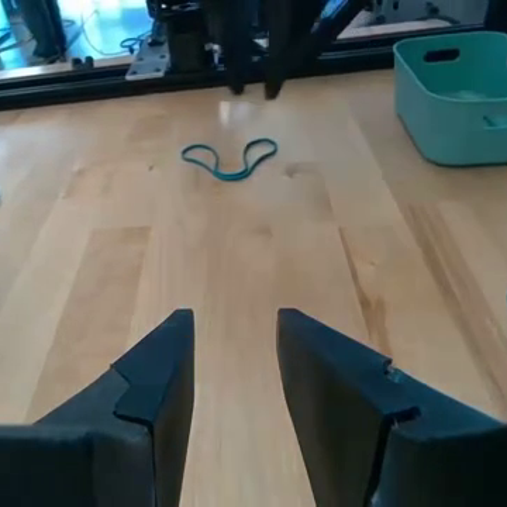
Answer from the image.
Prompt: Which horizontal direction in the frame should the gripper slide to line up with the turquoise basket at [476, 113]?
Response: right

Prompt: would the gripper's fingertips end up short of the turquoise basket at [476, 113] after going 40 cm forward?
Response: nope

